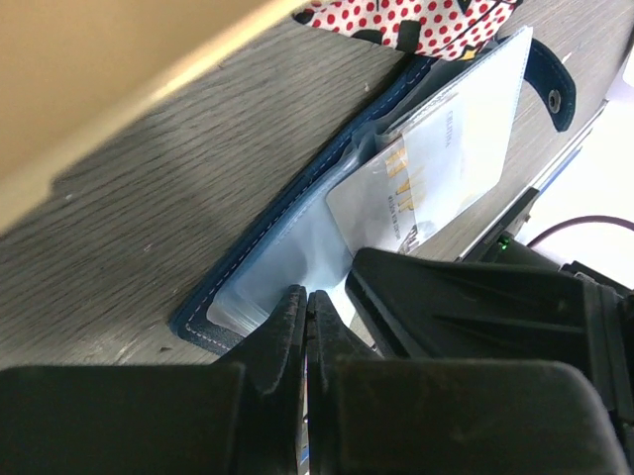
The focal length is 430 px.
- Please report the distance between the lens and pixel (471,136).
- 0.162 meters
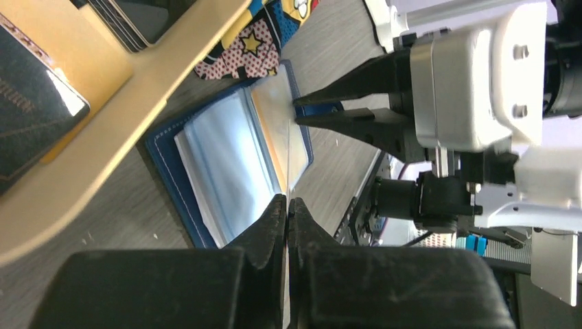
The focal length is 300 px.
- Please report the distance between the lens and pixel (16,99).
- 0.096 meters
